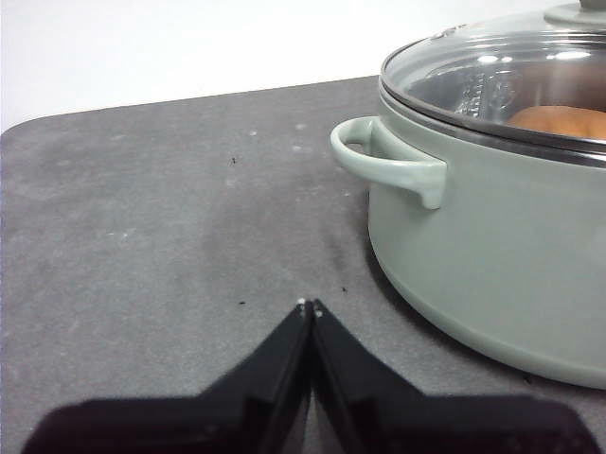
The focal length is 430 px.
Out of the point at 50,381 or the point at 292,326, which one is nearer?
the point at 292,326

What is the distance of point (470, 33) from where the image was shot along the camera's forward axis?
32.0 centimetres

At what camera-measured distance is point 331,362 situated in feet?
0.298

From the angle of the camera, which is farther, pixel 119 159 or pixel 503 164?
pixel 119 159

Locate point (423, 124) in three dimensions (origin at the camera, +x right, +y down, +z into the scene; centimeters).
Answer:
(5.4, -4.9, 20.3)

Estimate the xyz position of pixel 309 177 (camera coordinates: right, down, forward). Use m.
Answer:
(-0.001, -0.053, 0.448)

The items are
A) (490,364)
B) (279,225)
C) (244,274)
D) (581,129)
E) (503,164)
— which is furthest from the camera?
(279,225)

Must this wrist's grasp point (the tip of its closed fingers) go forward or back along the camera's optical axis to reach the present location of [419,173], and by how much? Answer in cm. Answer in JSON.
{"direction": "forward", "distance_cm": 6.3}

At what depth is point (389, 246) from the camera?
25.9 centimetres

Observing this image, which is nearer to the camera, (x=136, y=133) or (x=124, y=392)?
(x=124, y=392)

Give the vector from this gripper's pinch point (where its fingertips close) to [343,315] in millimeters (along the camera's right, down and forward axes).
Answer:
(22, 31, 152)

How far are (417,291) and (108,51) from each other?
0.631 meters

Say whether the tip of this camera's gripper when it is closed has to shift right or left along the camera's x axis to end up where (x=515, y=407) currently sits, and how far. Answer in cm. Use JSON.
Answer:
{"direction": "right", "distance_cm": 2.6}

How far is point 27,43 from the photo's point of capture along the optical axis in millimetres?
628

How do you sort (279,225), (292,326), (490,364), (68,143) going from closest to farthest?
(292,326) → (490,364) → (279,225) → (68,143)

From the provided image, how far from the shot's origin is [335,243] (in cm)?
35.1

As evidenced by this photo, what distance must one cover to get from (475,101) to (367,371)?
28.7cm

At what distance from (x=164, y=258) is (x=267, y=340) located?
0.891 feet

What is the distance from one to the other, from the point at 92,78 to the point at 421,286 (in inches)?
25.42

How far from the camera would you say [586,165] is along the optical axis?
156 mm

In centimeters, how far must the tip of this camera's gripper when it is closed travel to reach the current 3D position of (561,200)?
10.9

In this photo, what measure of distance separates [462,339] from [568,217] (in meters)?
0.095

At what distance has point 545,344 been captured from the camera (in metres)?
0.202

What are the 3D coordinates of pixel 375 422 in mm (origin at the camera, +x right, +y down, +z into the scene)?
(8, 24, 54)

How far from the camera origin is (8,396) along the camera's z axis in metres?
0.250

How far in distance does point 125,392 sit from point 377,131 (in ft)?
0.676

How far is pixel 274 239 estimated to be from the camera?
363 mm
